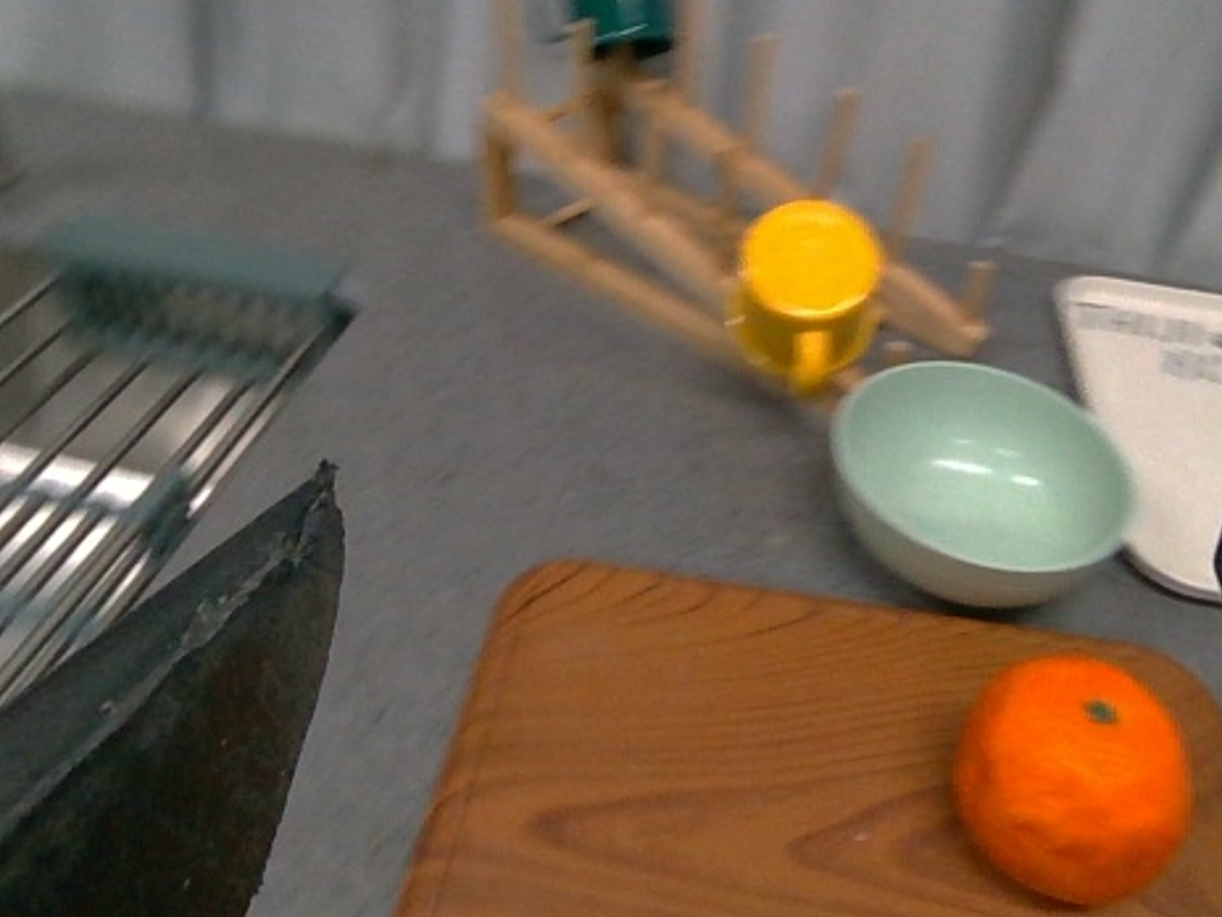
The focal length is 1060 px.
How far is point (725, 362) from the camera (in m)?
0.623
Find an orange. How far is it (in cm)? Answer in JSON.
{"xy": [1073, 783], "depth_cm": 33.5}
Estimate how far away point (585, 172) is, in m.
0.630
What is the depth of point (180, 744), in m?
0.071
